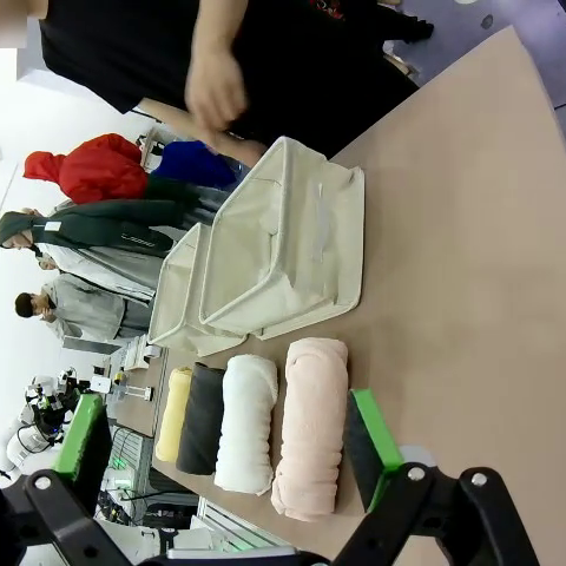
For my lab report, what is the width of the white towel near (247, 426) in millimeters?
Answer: 73
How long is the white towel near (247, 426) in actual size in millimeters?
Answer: 206
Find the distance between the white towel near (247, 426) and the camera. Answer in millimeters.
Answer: 608
